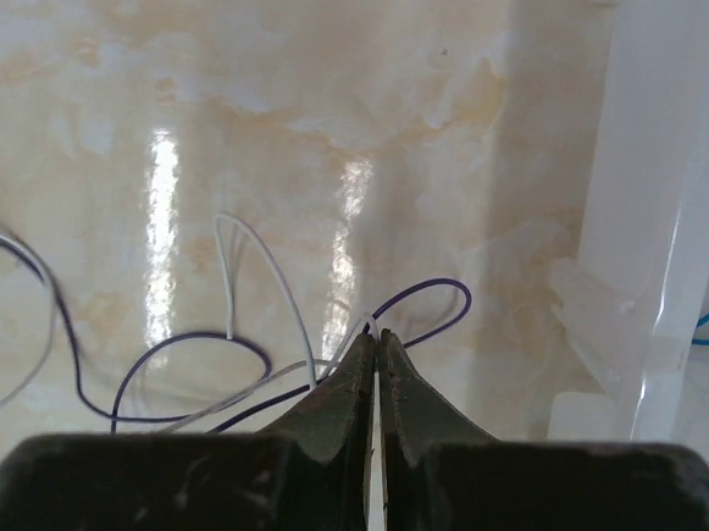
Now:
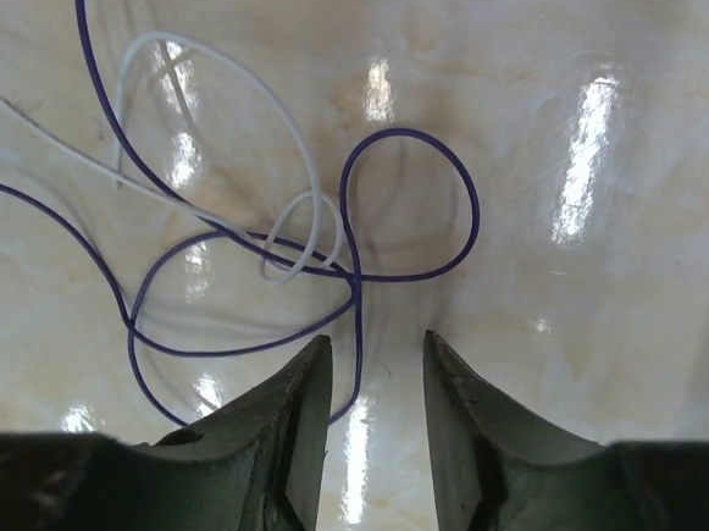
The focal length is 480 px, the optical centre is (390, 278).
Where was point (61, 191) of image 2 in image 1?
out of view
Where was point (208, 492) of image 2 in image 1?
on the gripper
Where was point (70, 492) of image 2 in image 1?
on the gripper
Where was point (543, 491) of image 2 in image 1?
on the gripper
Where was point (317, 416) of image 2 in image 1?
on the gripper
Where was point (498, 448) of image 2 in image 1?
on the gripper
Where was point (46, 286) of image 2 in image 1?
out of view
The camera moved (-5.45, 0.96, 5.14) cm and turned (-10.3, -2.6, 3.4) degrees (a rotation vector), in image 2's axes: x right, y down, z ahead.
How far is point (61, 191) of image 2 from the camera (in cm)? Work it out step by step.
In image 1: out of view, so can't triangulate
Estimated depth: about 14.2 cm
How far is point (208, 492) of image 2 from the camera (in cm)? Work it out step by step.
In image 1: it moves with the camera, so can't triangulate
Estimated depth: about 4.7 cm
